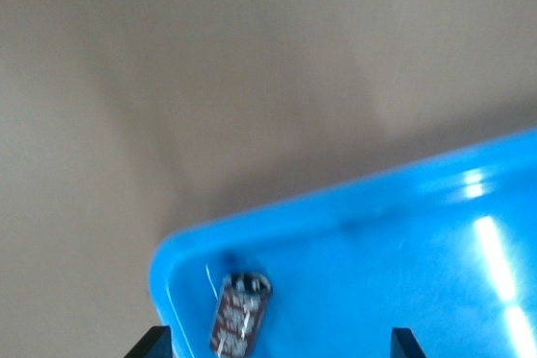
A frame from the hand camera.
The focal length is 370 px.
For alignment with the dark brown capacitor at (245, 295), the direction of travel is left.
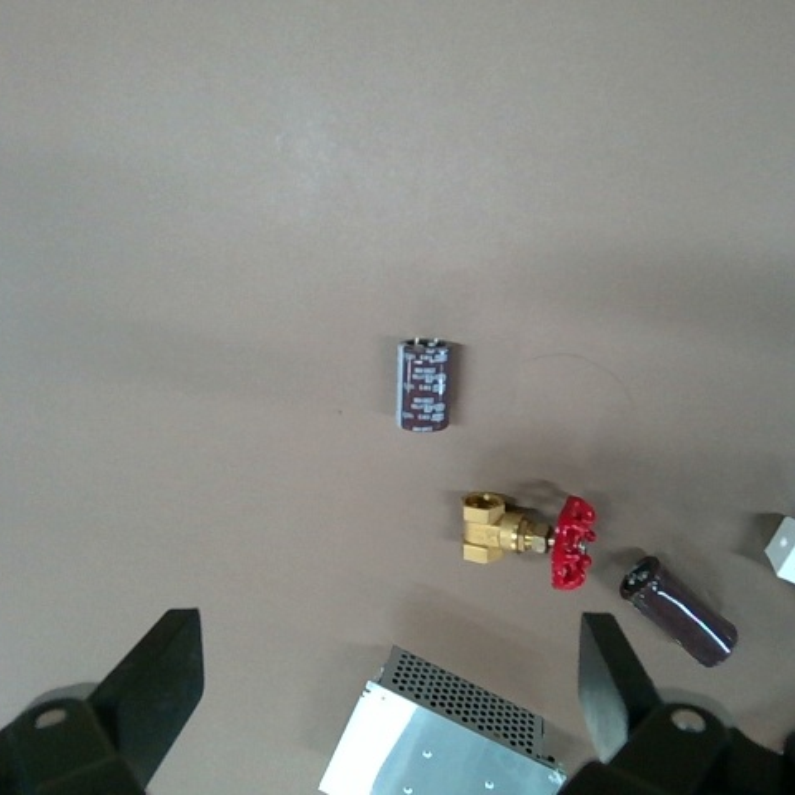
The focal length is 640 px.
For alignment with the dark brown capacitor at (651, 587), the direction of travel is right.
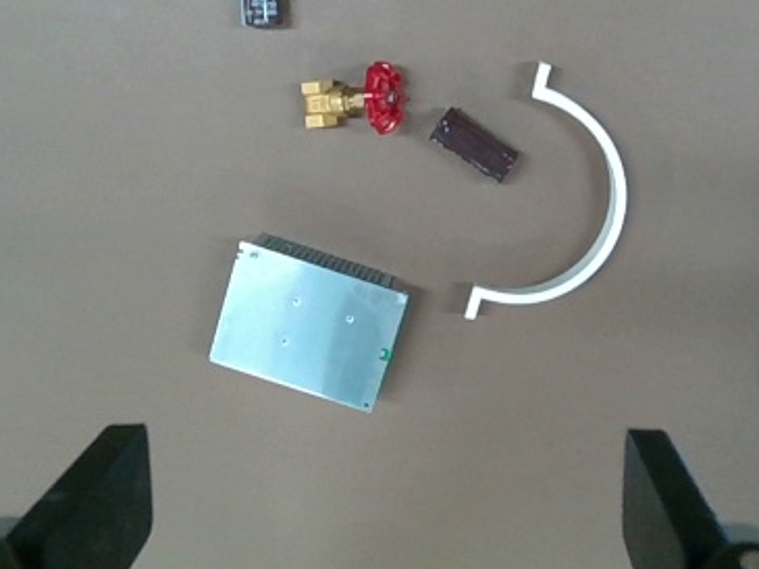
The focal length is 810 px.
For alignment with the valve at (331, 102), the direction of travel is left.
